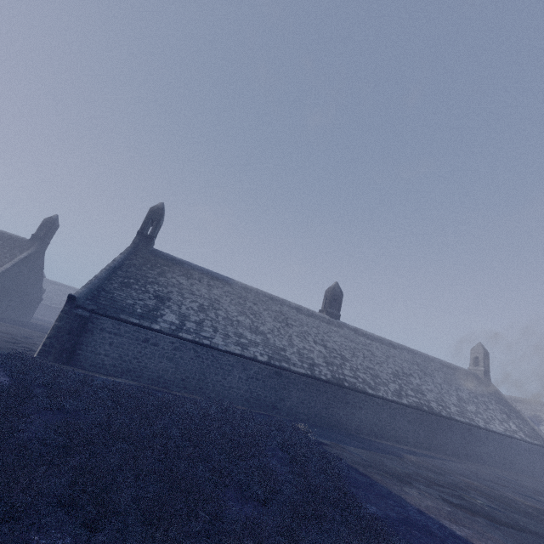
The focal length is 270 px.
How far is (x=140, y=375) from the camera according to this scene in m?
14.8

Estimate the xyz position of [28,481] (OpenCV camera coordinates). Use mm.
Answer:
(-2871, 2470, 3207)

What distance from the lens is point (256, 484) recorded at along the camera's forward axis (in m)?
5.33

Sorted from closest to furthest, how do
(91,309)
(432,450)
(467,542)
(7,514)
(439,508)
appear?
(7,514)
(467,542)
(439,508)
(91,309)
(432,450)

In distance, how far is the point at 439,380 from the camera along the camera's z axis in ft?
90.3

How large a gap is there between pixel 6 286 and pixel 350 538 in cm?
3828

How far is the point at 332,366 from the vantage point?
67.6 feet

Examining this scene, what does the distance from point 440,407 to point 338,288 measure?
44.7ft

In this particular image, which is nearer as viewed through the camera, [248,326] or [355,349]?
[248,326]

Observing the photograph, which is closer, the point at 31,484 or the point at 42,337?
the point at 31,484

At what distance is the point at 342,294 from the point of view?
95.9ft

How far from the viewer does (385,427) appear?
20.1 meters

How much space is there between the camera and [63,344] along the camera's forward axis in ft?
44.3

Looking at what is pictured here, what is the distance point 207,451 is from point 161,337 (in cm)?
1035

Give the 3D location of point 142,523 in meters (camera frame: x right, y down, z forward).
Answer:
(-1.56, 3.03, 3.28)

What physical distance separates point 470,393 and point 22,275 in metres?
50.8

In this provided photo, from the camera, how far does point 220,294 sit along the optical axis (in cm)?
2159

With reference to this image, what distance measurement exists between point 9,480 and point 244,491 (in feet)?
12.4

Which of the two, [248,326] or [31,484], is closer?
[31,484]

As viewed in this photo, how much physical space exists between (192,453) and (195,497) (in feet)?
6.94

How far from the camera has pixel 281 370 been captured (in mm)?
18000

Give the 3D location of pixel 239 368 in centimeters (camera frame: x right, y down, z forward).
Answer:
(-204, 600, 1692)

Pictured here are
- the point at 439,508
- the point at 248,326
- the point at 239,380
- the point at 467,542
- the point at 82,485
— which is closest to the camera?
the point at 82,485
